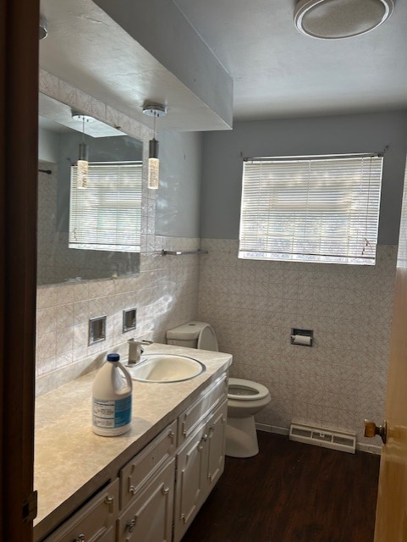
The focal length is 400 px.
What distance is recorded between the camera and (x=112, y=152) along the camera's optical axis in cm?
208

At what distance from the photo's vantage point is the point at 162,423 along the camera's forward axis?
155 cm

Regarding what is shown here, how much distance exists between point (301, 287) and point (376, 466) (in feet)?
4.42

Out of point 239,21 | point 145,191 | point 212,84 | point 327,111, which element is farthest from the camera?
point 327,111

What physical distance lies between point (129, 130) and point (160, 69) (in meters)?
0.72

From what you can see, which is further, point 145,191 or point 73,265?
point 145,191

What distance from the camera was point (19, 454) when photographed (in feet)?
1.98

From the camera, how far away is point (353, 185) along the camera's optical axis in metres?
2.93

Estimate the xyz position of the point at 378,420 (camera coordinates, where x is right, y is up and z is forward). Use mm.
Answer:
(1279, -1090, 2926)

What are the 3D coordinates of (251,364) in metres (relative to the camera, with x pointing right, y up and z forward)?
(0.39, -0.76, 3.27)

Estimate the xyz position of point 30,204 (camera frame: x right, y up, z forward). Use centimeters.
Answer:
(-25, 10, 58)

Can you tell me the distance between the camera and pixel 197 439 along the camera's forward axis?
1.97 metres

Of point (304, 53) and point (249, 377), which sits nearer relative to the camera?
point (304, 53)

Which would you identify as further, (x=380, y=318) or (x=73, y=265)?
(x=380, y=318)

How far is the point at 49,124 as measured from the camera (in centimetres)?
167

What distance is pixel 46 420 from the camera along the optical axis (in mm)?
1447

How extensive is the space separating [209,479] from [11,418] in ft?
6.22

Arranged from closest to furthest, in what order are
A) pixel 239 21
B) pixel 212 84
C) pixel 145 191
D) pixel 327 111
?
pixel 239 21
pixel 212 84
pixel 145 191
pixel 327 111

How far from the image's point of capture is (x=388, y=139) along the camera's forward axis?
2.81m

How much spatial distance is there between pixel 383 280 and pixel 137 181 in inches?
72.9

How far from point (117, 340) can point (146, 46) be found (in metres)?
1.46

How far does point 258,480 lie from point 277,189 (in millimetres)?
2078

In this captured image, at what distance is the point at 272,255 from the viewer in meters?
3.20
